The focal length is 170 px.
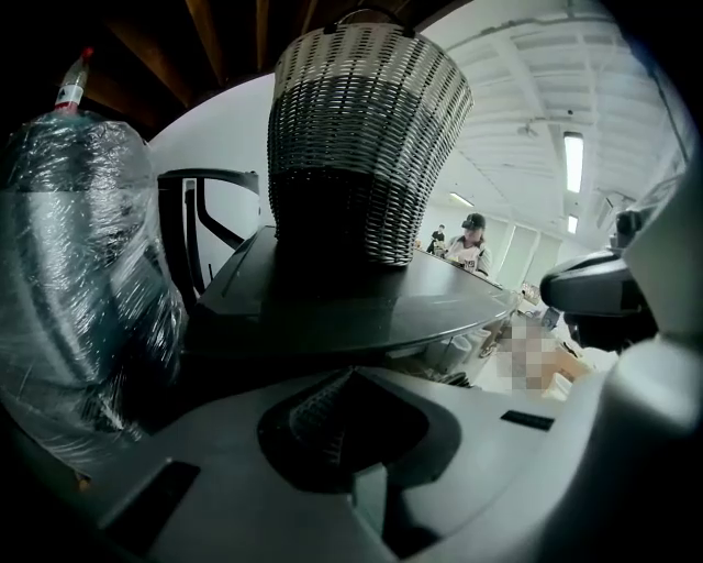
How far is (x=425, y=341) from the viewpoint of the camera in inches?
5.06

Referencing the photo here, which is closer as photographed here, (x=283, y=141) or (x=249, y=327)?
(x=249, y=327)

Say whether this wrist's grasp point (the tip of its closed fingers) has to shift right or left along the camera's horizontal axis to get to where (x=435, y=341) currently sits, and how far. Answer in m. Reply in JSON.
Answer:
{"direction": "right", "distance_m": 0.069}

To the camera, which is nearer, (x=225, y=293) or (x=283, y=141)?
(x=225, y=293)

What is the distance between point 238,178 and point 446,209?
6648 millimetres

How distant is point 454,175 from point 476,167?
2.603 feet

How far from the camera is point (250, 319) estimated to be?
0.112 metres

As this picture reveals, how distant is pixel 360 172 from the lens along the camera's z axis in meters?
0.210

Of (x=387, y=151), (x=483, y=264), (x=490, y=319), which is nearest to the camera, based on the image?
(x=490, y=319)

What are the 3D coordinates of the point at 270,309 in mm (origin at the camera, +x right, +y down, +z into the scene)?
(-63, 21, 125)

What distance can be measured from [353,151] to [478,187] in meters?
5.107

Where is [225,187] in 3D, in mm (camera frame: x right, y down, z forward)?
(-623, -484, 653)

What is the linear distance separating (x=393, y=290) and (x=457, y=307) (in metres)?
0.080

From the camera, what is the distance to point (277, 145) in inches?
8.71

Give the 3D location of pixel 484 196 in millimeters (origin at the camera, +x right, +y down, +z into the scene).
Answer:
(3882, -2490, 3631)

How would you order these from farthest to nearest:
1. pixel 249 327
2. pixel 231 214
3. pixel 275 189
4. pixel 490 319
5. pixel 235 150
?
pixel 235 150 > pixel 231 214 > pixel 275 189 > pixel 490 319 > pixel 249 327

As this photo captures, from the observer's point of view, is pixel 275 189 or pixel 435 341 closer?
pixel 435 341

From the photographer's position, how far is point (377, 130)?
184 millimetres

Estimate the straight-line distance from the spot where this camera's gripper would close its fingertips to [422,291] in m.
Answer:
0.130

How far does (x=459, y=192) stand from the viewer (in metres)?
4.125

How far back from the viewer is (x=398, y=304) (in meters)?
0.158

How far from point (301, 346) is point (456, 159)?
4.164 m

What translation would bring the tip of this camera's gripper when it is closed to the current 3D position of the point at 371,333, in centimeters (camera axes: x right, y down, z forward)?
(0.9, -1.5, 1.3)

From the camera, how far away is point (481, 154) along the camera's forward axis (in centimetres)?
200.3

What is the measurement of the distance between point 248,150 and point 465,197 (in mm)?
5837

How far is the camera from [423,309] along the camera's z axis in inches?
6.17
